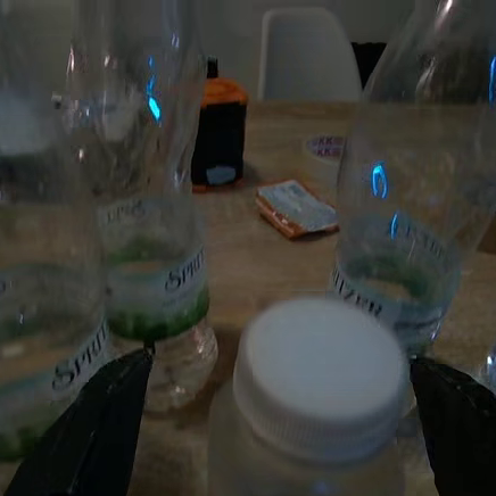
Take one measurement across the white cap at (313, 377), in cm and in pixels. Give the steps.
Actual size ≈ 3.6 cm
Opposite edges: (236, 362), (405, 396)
Size in pixels = √((405 - 236)² + (396 - 362)²) = 172 px
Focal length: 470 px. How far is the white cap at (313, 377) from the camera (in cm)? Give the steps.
Depth = focal length × actual size / size in pixels = 470 × 3.6 / 172 = 9.8 cm
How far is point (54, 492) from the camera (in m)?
0.065
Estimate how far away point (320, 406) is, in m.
0.089
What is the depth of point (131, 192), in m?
0.184
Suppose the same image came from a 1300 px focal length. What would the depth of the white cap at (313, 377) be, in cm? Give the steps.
Depth = focal length × actual size / size in pixels = 1300 × 3.6 / 172 = 27.2 cm
